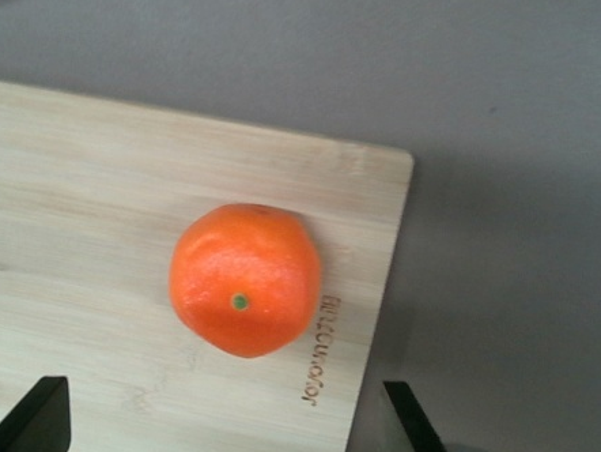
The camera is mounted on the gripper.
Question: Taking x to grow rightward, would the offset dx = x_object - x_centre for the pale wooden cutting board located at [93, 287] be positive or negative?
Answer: negative

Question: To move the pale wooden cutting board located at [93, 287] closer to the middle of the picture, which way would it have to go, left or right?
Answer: right

